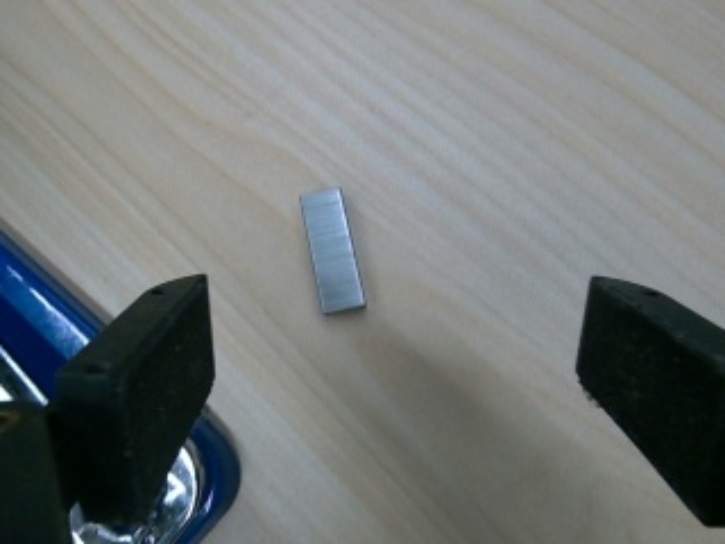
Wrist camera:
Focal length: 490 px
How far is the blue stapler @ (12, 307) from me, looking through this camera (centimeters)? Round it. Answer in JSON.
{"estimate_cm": 14}
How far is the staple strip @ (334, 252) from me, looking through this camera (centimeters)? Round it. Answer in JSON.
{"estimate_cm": 14}
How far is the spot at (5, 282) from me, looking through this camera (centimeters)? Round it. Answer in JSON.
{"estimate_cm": 14}
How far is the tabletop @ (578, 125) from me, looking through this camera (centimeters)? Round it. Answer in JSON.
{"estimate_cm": 16}
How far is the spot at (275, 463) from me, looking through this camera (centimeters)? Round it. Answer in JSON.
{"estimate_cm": 14}
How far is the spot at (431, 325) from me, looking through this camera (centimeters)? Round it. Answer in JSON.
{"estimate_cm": 15}
